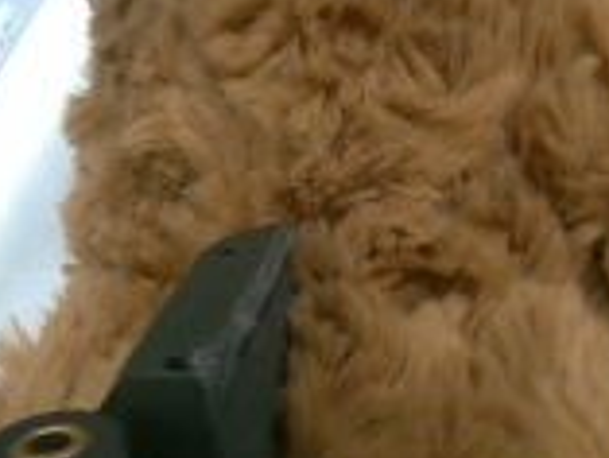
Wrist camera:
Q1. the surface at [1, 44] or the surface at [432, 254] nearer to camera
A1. The surface at [432, 254].

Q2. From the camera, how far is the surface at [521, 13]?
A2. 10.9 cm.

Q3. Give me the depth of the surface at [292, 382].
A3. 9.6 cm.

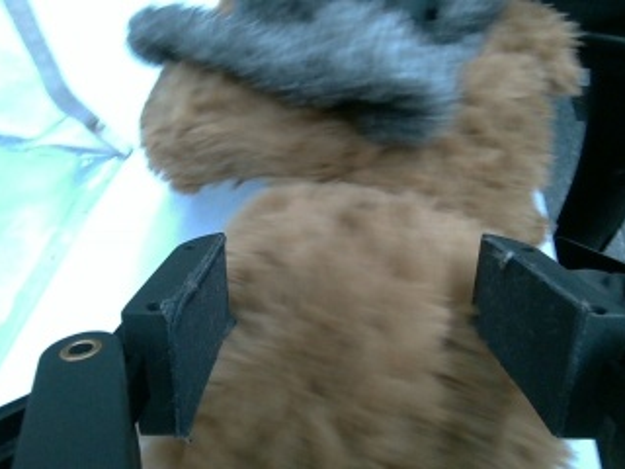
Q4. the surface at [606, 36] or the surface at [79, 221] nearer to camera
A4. The surface at [79, 221].

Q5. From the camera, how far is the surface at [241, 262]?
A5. 12.8 cm.

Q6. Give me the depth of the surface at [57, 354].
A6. 6.1 cm.

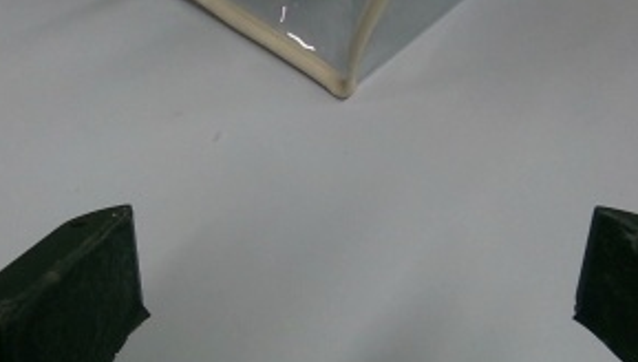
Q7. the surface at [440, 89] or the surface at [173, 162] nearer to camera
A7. The surface at [173, 162].

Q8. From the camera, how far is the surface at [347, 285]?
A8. 18.6 cm.

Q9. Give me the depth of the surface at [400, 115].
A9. 24.5 cm.

